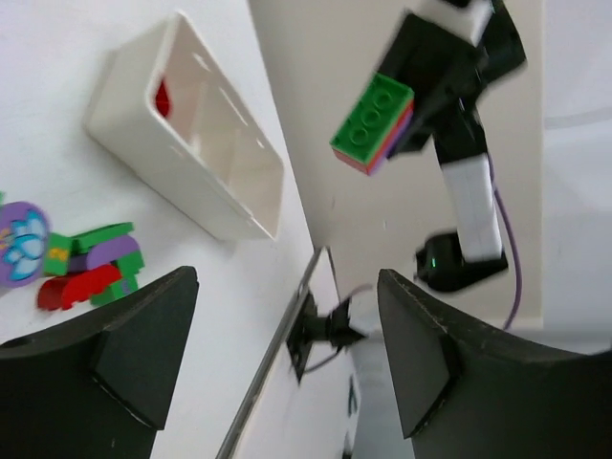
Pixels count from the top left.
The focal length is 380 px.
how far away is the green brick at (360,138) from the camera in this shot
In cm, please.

28

